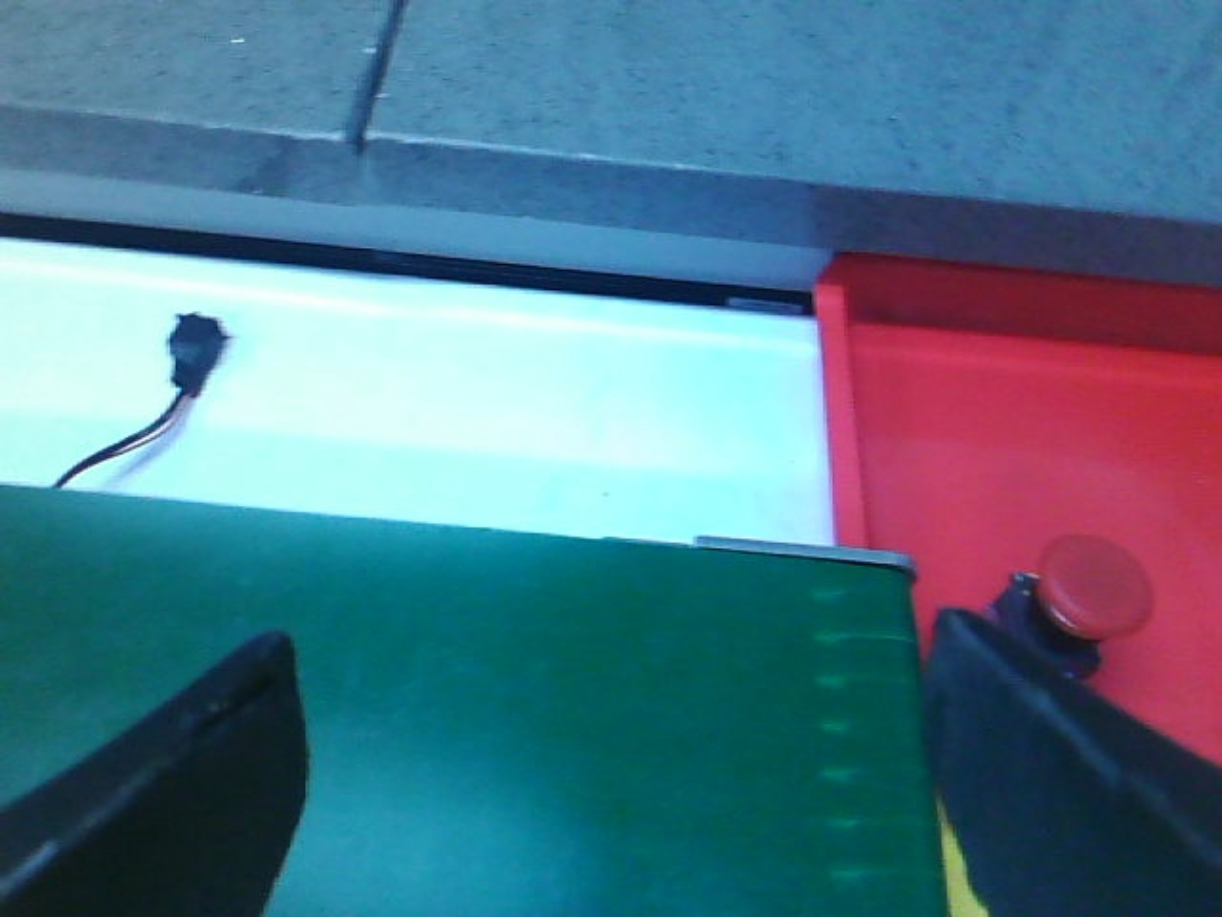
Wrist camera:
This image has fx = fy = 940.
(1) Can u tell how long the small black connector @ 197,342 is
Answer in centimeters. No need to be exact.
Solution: 4
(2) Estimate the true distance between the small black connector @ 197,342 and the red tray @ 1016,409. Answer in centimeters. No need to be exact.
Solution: 39
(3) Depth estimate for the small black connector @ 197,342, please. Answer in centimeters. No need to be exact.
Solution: 44
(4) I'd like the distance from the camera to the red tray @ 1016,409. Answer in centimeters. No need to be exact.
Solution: 46
